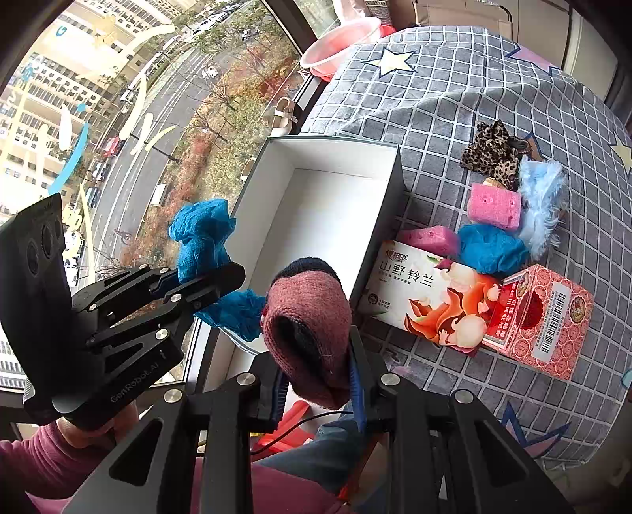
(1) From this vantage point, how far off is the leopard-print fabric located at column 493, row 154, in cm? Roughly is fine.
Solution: 24 centimeters from the camera.
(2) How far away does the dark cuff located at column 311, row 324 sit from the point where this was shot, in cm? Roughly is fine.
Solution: About 9 centimeters from the camera.
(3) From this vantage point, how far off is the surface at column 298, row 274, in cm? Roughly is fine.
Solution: It's 11 centimeters away.
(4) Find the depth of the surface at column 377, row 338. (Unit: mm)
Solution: It's 321 millimeters away.
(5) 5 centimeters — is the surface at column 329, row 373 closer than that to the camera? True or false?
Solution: False
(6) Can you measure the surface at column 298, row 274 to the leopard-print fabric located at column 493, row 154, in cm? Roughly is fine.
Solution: My estimate is 32 centimeters.
